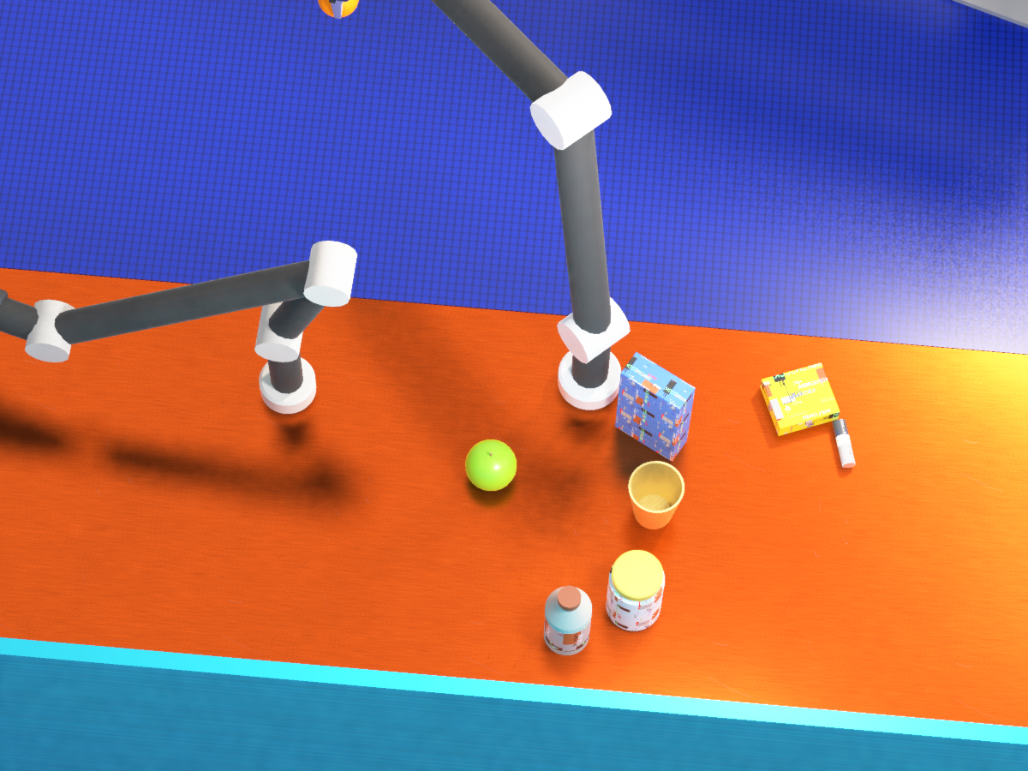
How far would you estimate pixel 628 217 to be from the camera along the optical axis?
500.4 cm

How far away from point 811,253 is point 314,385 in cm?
116.8

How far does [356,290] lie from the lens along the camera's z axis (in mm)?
4943

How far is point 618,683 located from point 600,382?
41.3 centimetres

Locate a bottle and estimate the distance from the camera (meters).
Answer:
(567, 620), 3.895 meters

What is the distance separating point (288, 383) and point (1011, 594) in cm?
100.2

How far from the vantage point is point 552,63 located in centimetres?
359.9

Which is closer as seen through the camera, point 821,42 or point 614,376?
point 614,376

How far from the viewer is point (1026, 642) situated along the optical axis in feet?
13.143

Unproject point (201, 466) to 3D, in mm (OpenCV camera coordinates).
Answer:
(-420, 109, 4097)

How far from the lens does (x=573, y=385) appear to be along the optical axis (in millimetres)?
4114

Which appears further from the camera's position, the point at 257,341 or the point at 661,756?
the point at 257,341

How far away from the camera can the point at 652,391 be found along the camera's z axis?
12.983 ft

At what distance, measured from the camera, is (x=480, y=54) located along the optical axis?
5129 millimetres

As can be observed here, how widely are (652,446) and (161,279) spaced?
116.3cm

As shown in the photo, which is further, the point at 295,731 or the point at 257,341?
the point at 257,341

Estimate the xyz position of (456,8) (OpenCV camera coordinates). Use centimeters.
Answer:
(-6.9, -45.2, 364.8)

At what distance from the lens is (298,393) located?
410.4cm
